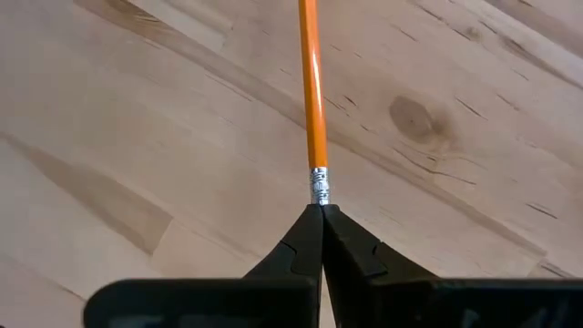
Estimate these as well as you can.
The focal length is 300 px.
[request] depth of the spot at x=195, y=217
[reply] approx. 6.6 in
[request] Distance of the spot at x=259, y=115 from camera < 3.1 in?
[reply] no
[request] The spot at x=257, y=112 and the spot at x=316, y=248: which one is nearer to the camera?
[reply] the spot at x=316, y=248
